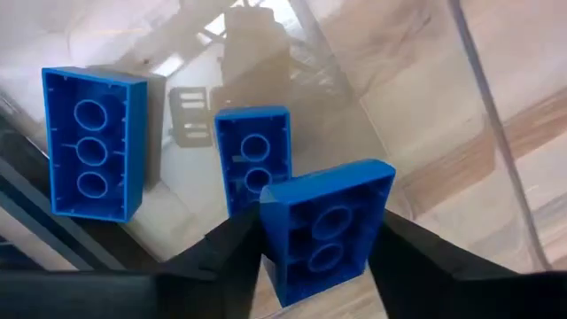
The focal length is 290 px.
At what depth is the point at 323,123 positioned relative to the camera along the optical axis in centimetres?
15.0

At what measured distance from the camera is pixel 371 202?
0.081 m

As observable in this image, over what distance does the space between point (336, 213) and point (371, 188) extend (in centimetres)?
1.2

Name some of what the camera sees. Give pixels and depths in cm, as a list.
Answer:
- blue block (325,225): 8.2 cm

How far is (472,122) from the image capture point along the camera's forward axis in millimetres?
160

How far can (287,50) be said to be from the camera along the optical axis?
135 millimetres

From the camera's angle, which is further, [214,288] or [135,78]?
[135,78]

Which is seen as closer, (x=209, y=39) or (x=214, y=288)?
(x=214, y=288)

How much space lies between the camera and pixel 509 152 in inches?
6.72

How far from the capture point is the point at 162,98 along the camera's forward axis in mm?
136

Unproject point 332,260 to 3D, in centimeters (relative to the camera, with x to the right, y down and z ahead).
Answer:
(1.4, 3.0, 8.8)

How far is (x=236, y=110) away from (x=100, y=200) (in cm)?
7.3

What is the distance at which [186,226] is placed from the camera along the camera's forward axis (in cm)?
16.3

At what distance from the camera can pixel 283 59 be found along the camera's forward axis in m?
0.136

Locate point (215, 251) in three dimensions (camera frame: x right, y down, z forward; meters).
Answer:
(-0.016, 0.020, 0.065)

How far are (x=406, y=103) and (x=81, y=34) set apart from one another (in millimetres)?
157

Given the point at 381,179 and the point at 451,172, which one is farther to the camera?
the point at 451,172

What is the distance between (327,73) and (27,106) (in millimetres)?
141
